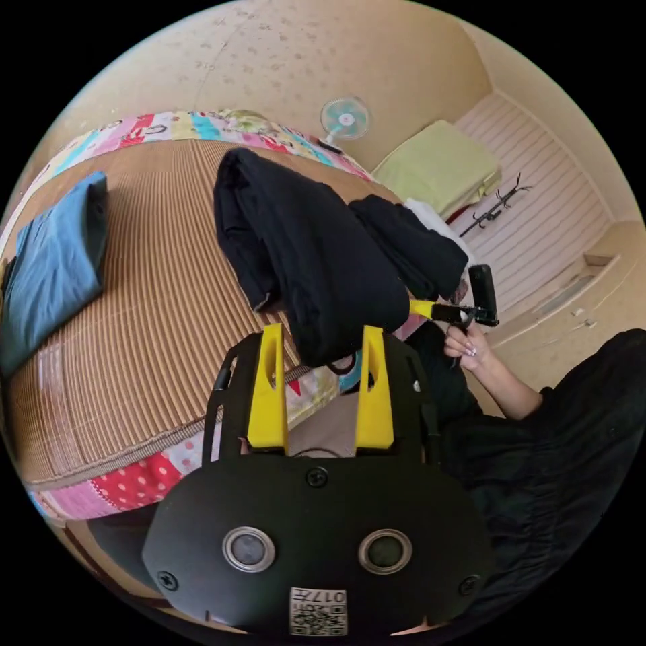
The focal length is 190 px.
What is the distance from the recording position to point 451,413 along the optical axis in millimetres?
414

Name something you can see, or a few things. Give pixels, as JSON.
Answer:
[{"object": "striped bed mat", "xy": [148, 268]}, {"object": "black pants", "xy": [316, 262]}, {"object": "folded blue garment", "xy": [54, 262]}, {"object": "small fan", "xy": [344, 118]}]

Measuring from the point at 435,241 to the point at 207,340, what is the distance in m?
0.630

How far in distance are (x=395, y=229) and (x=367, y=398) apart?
0.549 metres

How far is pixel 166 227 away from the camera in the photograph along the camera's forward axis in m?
0.225

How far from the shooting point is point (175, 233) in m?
0.231

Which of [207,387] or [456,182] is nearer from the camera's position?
[207,387]

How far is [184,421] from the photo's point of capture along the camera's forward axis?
15.1 cm

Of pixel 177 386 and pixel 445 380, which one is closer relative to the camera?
pixel 177 386

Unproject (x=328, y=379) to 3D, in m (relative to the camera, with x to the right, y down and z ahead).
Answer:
(0.004, 0.076, 0.285)

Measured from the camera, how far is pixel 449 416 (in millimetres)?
413

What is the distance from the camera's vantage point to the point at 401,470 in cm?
4.7

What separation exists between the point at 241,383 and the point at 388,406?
0.216ft

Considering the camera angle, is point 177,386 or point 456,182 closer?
point 177,386

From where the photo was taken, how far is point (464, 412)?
40.6cm

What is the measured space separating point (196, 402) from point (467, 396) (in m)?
0.608

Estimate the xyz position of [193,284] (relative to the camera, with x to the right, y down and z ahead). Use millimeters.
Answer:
(-181, -62, 221)

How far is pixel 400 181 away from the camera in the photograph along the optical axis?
1.730 metres
